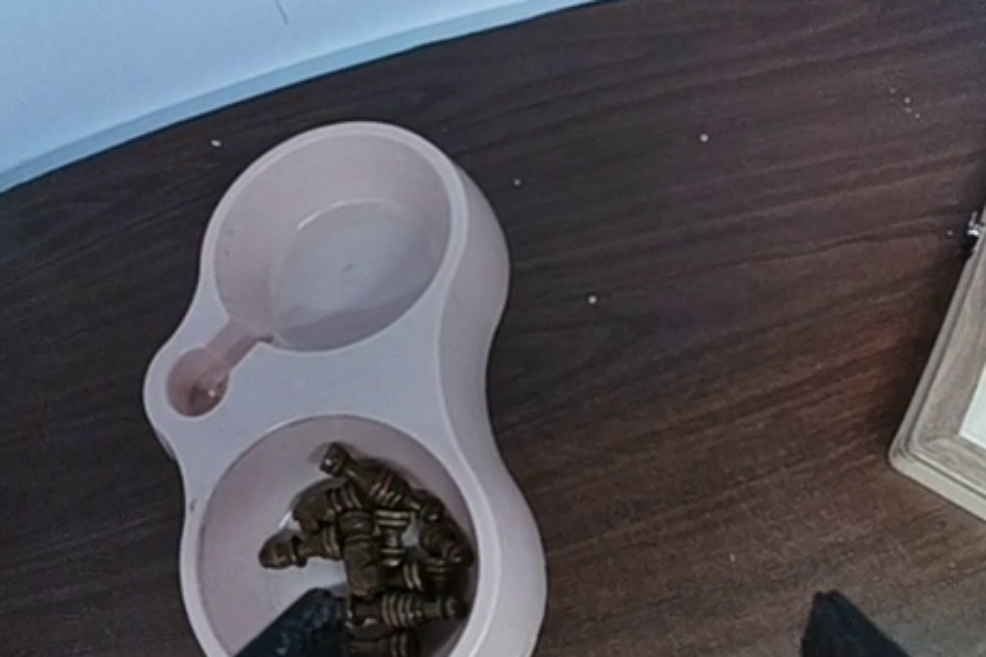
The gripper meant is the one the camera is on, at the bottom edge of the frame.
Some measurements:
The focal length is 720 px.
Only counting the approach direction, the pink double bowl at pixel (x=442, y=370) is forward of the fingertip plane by 0.185 m.
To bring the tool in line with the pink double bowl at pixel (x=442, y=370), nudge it left.
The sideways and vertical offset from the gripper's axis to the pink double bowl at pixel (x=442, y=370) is 0.055 m left and 0.075 m down.
